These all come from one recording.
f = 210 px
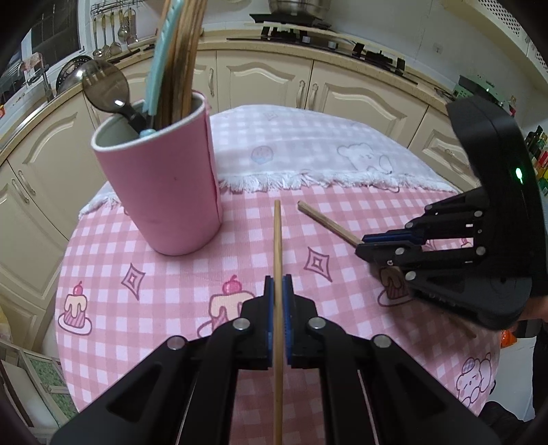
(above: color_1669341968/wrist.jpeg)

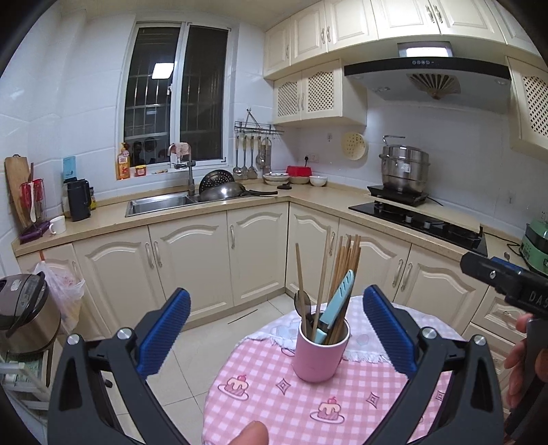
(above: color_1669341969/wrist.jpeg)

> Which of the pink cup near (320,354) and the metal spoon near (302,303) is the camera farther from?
The metal spoon
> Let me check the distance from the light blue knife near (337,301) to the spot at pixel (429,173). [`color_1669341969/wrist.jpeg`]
125.4 cm
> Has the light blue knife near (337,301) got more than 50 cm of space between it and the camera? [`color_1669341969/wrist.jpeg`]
No
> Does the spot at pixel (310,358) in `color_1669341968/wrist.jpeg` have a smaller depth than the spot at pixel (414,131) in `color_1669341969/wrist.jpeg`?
Yes
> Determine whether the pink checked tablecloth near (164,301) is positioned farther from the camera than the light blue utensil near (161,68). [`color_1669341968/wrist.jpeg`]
Yes
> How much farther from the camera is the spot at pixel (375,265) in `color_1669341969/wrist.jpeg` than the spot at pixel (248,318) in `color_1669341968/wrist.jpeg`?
82.6 cm
